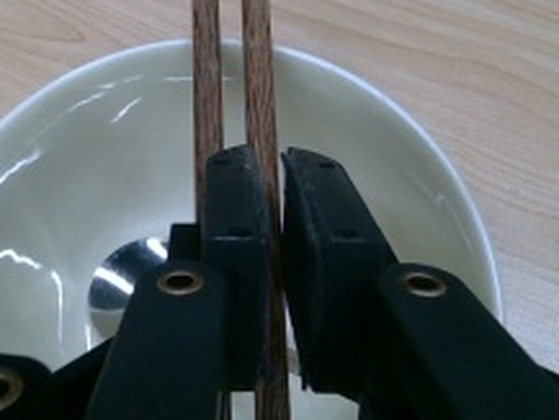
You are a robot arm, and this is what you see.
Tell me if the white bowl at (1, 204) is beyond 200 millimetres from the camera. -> no
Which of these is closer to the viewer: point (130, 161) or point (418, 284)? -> point (418, 284)
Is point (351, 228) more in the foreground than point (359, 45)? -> yes
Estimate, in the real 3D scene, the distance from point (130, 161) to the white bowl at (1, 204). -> 39 millimetres
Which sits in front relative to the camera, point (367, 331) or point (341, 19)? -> point (367, 331)
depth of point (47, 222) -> 146 millimetres
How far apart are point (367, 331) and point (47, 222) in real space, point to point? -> 100 millimetres
